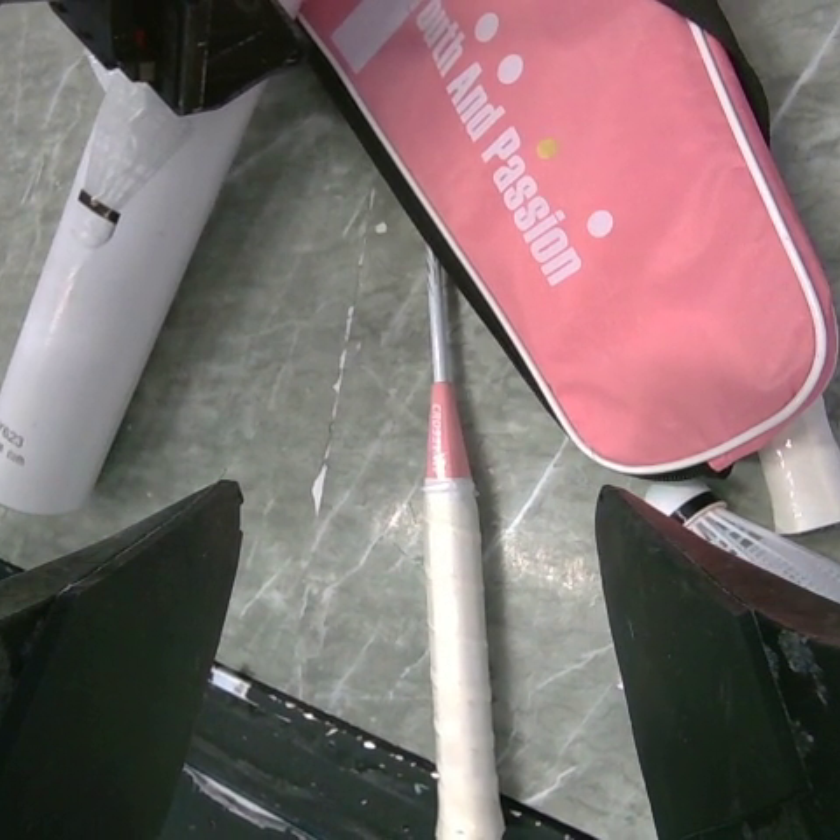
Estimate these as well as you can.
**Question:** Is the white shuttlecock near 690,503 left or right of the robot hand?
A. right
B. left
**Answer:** A

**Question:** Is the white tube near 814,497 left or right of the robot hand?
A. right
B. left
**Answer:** A

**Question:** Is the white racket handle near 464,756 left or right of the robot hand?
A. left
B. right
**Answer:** B

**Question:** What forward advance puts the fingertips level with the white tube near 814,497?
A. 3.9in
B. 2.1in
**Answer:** B

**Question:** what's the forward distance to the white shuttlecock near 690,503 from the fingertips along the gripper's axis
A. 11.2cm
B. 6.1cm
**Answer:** B

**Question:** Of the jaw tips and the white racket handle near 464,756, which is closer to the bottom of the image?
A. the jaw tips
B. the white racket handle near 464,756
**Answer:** B

